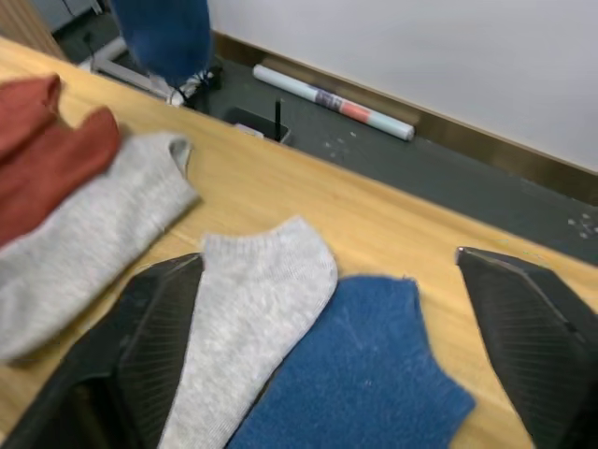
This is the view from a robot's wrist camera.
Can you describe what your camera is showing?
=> Red, grey and blue socks or similar pieces of fabric lie on a light wooden surface between two dark gripper fingers, with a pale tube on the dark floor by a white wall behind.
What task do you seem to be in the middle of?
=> Sorting or handling socks
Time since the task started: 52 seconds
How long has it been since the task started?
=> It has been 52 seconds since the task started.
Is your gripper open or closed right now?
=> It is open
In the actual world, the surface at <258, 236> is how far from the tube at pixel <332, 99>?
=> 104 cm
